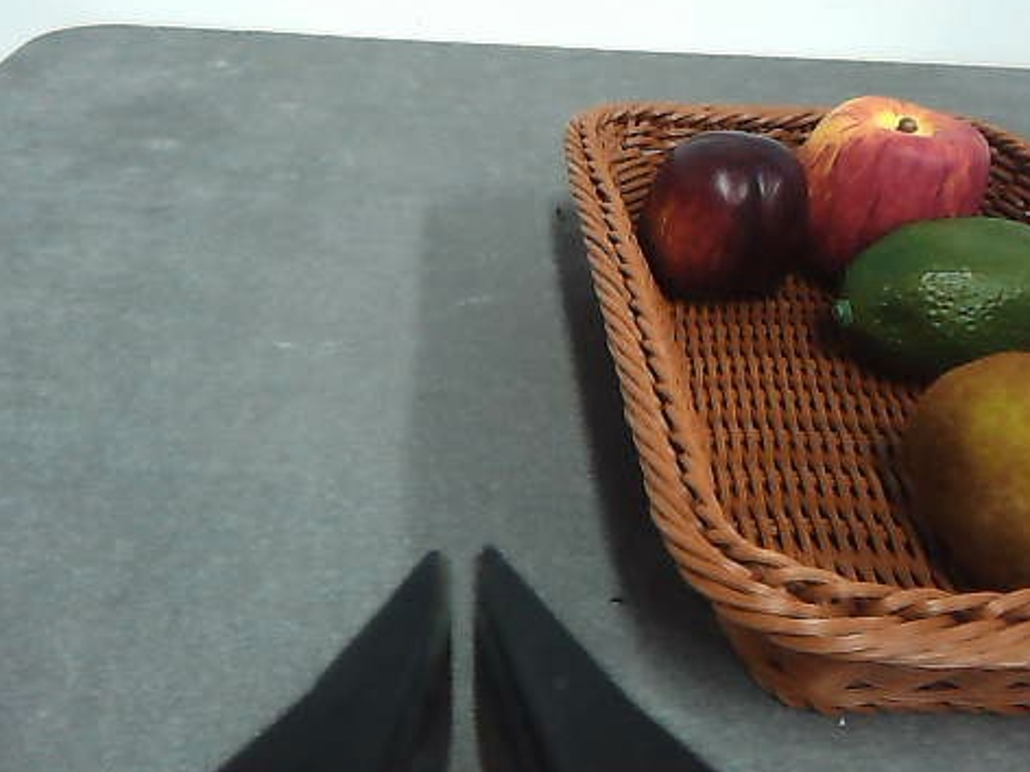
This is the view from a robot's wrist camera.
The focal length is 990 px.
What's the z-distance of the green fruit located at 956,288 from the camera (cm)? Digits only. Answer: 32.3
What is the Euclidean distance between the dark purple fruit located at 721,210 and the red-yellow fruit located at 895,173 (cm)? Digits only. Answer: 6.3
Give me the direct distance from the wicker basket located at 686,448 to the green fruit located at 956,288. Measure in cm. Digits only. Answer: 14.8
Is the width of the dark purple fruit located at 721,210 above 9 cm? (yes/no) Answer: No.
